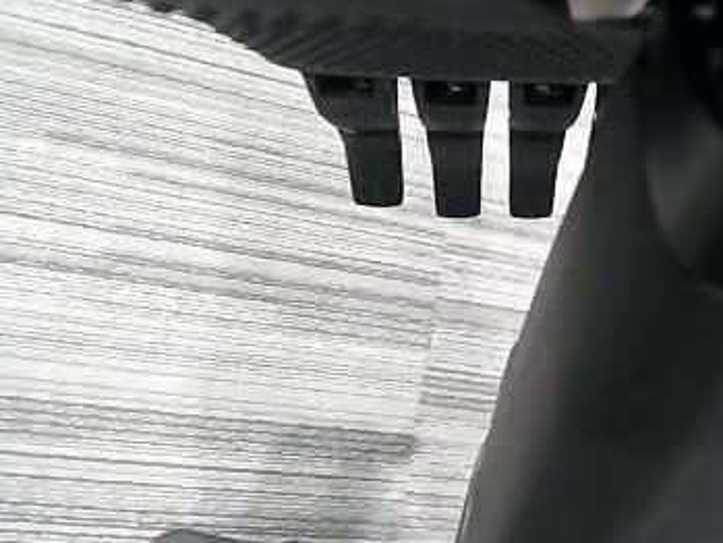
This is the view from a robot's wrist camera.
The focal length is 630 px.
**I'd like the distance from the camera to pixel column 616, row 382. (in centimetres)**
6.4

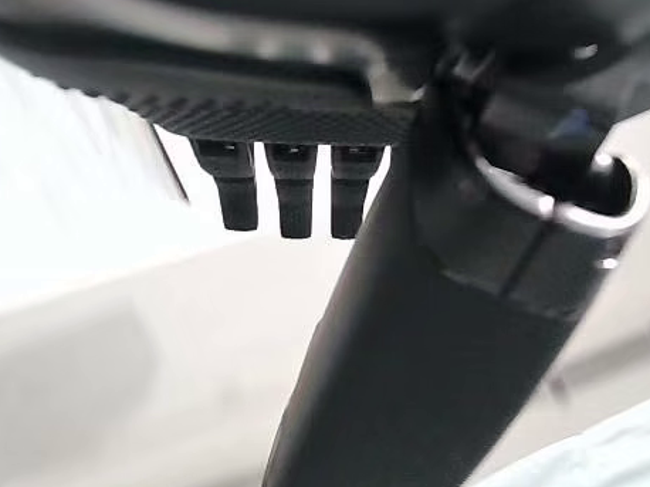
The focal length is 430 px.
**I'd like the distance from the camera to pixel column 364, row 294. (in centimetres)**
6.6

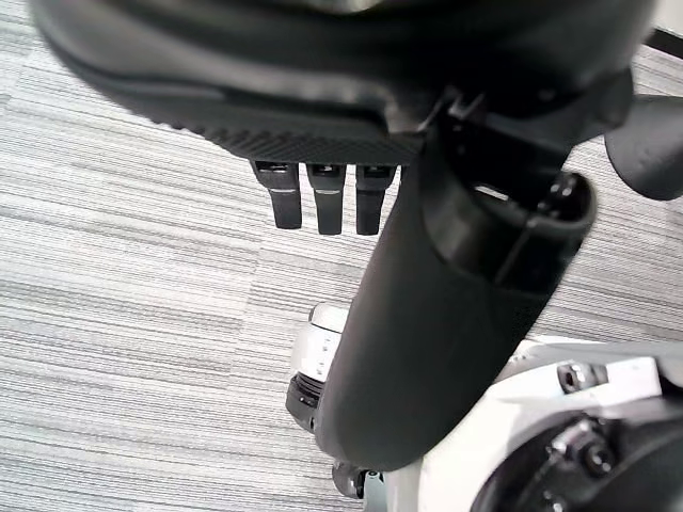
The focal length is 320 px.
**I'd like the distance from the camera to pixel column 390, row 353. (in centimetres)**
7.1

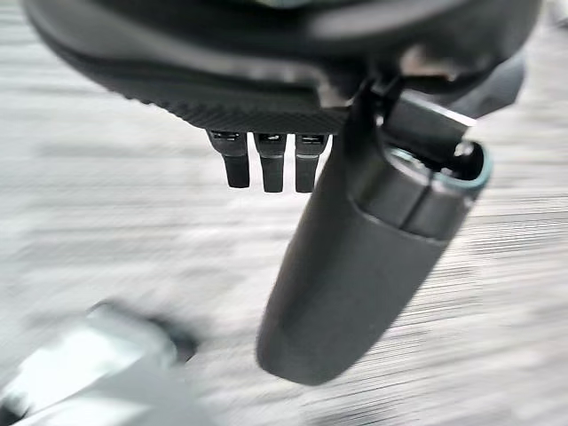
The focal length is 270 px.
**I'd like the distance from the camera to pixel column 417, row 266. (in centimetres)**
6.5

